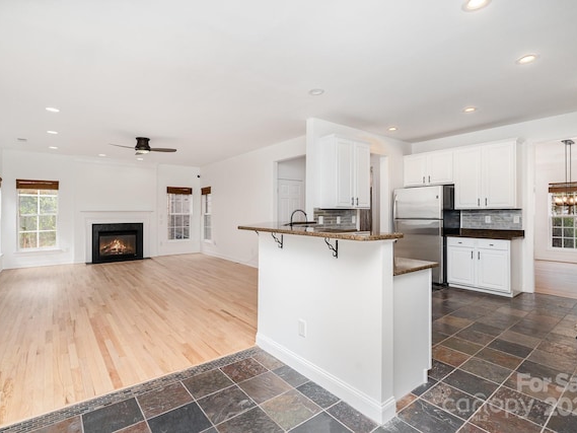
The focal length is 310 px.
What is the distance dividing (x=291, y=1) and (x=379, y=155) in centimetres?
395

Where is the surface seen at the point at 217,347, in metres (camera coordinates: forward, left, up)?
(2.91, 0.65, -1.21)

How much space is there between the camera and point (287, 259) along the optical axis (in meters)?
2.62

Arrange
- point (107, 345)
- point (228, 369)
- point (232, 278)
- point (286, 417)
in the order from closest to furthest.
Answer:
point (286, 417) → point (228, 369) → point (107, 345) → point (232, 278)

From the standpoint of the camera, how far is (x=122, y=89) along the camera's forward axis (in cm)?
341

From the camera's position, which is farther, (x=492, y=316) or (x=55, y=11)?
(x=492, y=316)

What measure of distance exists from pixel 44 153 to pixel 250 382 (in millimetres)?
7450

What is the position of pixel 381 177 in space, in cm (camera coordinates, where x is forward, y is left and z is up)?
(569, -172, 71)

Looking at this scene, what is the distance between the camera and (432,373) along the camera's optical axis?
2.36 m

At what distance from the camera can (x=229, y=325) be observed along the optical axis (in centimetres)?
348

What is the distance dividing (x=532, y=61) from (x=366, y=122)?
214 cm

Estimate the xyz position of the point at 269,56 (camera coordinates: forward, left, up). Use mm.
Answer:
(2660, 161, 1363)

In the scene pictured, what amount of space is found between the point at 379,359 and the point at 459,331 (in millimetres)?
1791

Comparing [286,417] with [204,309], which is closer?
[286,417]

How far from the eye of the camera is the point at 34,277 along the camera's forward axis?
6.03 meters

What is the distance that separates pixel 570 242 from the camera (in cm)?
756

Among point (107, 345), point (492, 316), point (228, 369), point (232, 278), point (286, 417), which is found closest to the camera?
point (286, 417)

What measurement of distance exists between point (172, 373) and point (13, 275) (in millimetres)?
5801

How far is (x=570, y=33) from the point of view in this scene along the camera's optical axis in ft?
7.45

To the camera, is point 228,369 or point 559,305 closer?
point 228,369

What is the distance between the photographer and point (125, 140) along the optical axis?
581 cm

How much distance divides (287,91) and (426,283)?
244 centimetres

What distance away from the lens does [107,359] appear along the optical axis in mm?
2697
